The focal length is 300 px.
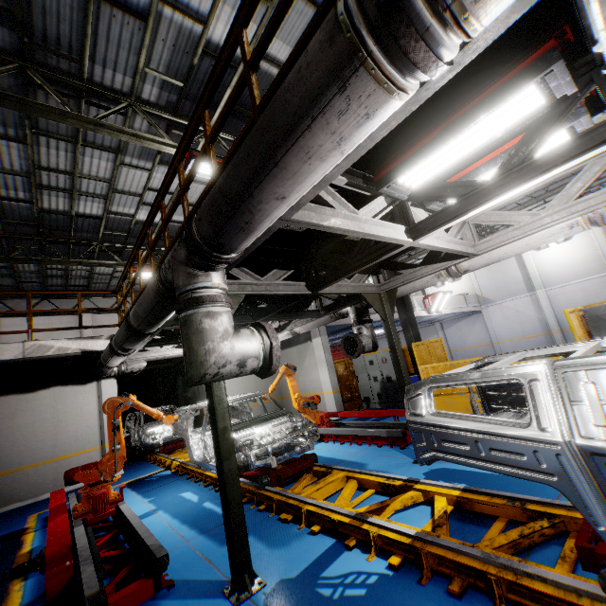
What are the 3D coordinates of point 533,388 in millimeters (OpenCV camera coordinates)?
(1684, 626, 2213)

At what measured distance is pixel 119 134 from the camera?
676 cm

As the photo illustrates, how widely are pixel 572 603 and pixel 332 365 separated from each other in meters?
10.5

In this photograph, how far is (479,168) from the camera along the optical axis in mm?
3369

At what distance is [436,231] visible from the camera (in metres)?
3.56

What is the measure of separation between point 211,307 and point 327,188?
160cm

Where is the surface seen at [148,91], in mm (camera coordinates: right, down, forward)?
(-3650, -4990, 7145)

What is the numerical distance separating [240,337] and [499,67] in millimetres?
3179

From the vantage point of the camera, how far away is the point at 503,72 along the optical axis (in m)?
2.48

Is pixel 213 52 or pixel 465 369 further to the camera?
pixel 213 52

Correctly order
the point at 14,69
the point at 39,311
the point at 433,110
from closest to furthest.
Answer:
the point at 433,110
the point at 14,69
the point at 39,311

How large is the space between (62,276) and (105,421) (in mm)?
8963

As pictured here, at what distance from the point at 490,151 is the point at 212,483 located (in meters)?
8.32

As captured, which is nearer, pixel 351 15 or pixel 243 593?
pixel 351 15

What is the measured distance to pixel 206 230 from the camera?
2357 millimetres

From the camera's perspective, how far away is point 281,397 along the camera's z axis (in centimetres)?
1530

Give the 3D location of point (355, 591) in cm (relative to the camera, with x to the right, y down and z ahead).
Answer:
(51, 280, 295)

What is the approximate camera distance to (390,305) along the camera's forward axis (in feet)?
21.0

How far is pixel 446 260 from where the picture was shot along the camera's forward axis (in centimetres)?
546

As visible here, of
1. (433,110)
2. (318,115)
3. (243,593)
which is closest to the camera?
(318,115)

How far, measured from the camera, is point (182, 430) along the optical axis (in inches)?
317

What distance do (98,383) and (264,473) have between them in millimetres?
8452

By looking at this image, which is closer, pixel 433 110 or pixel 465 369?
pixel 433 110
